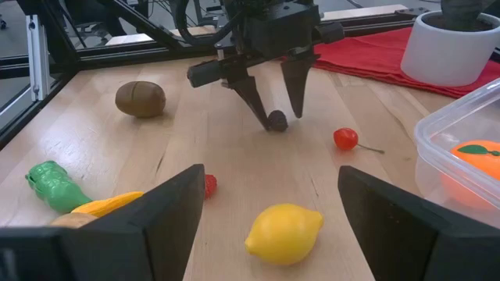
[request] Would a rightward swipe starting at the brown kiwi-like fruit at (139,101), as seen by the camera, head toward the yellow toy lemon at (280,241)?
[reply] yes
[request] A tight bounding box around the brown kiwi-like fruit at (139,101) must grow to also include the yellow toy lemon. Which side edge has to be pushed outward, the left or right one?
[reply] right
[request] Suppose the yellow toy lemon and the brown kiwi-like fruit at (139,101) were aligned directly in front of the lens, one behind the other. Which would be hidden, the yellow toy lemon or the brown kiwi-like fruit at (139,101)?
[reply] the brown kiwi-like fruit
